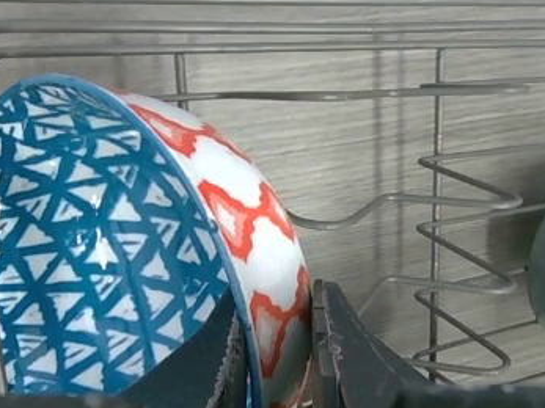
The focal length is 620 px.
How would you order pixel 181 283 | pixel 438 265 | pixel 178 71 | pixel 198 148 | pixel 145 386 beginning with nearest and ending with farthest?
pixel 145 386 → pixel 198 148 → pixel 181 283 → pixel 178 71 → pixel 438 265

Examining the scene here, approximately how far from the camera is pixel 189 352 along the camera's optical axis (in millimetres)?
96

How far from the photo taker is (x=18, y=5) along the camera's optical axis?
228 millimetres

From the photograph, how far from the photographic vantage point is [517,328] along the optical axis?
1.104ft

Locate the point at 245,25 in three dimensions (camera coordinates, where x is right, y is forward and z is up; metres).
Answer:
(-0.011, 0.254, 0.073)

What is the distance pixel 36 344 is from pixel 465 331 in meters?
0.20

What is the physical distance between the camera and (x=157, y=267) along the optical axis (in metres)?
0.19

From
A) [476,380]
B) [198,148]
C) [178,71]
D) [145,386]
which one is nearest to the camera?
[145,386]

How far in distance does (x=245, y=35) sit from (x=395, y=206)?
4.20 inches

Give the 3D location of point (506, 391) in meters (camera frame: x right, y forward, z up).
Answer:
(0.013, 0.034, -0.011)

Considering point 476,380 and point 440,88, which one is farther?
point 476,380

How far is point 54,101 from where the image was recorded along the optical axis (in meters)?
0.17

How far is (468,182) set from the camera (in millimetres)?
303

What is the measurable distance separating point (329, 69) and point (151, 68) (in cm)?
7.6

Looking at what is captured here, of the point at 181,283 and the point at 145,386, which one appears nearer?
the point at 145,386

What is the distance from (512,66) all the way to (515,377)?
175 millimetres

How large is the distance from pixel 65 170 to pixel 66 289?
0.131ft

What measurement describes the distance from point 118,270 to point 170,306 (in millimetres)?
22

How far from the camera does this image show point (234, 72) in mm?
257

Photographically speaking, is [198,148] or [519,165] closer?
[198,148]

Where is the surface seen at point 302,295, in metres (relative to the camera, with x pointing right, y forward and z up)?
(0.006, 0.131, -0.020)

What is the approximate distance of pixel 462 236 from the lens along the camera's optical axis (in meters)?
0.31

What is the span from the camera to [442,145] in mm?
295
